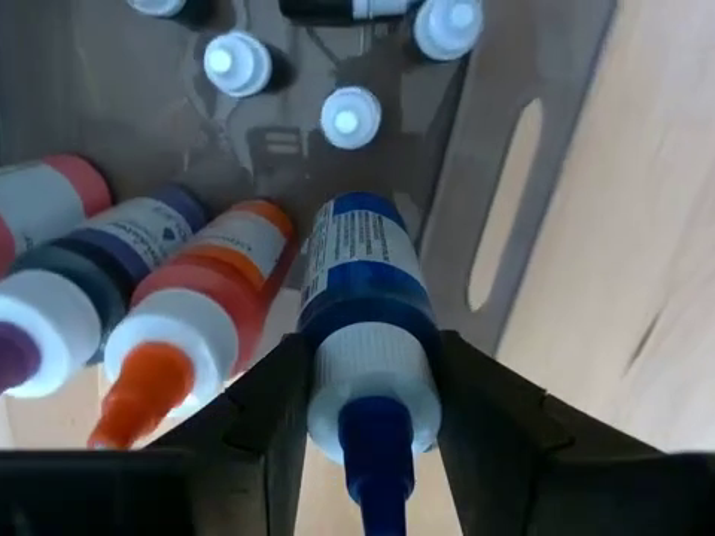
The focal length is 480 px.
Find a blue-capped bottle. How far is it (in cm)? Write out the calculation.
Pixel: (365, 319)
Endpoints: (315, 368), (428, 358)
Size in pixels = sqrt((428 - 315)**2 + (368 - 358)**2) = 113 px
Physical size ~ 2.2 cm
Depth = focal length * physical size / size in pixels = 480 * 2.2 / 113 = 9.3 cm
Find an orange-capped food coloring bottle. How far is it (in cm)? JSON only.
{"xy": [183, 341], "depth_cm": 10.5}
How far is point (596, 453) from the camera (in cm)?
5.7
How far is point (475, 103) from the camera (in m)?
0.175
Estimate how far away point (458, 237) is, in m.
0.194
